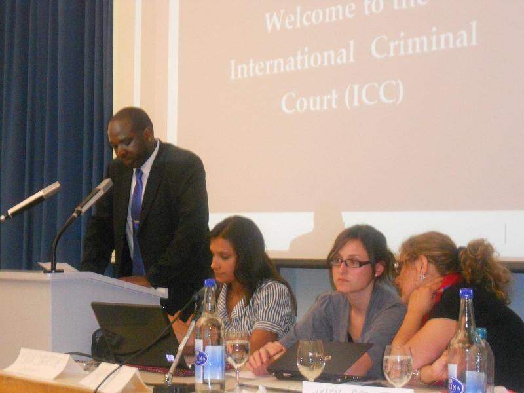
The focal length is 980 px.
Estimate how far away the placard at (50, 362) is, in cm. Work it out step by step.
Endpoints: (13, 361), (86, 372)
Actual span ≈ 24.1 cm
Span in the image = sqrt((86 - 13)^2 + (372 - 361)^2) = 74 px
Distance = focal length * actual span / span in the image = 980 * 24.1 / 74 = 319.2 cm
